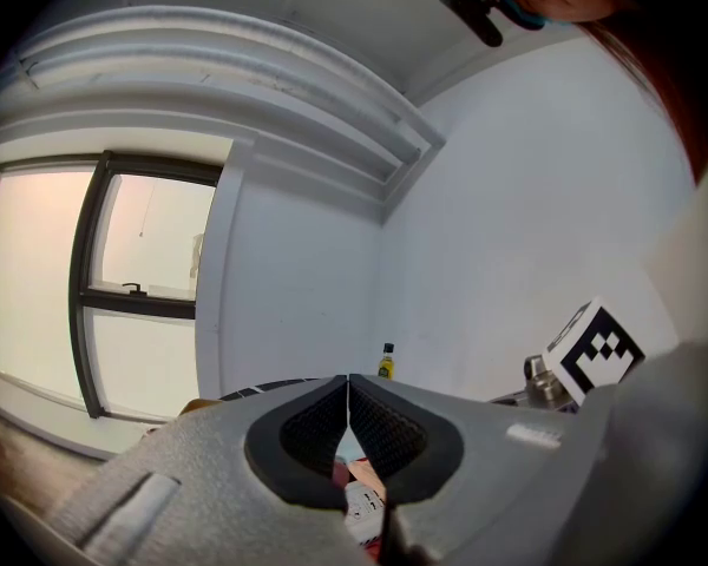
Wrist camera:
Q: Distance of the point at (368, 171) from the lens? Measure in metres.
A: The range from the camera to the point at (368, 171) is 1.220 metres.
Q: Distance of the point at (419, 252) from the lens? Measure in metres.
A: The range from the camera to the point at (419, 252) is 0.990 metres.
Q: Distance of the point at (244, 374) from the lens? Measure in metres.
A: The range from the camera to the point at (244, 374) is 0.774 metres.
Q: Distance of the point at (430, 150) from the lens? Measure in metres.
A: The range from the camera to the point at (430, 150) is 0.971 metres.
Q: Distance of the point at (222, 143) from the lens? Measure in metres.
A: The range from the camera to the point at (222, 143) is 0.682 metres.
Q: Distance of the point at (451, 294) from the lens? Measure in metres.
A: The range from the camera to the point at (451, 294) is 0.804 metres.
